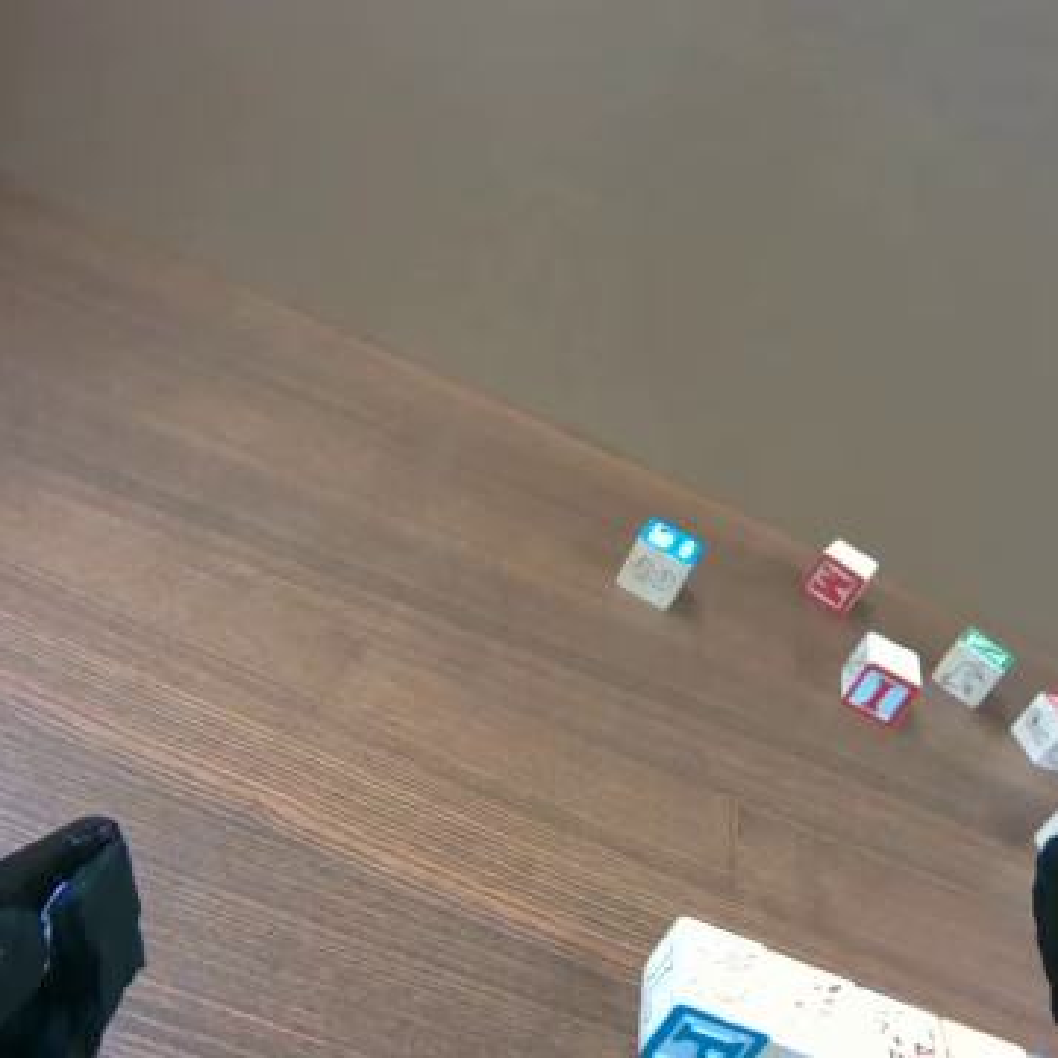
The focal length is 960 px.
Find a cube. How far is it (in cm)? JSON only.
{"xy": [665, 556], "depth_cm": 48.2}
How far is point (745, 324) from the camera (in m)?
0.583
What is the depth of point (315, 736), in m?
0.329
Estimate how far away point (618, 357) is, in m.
0.602
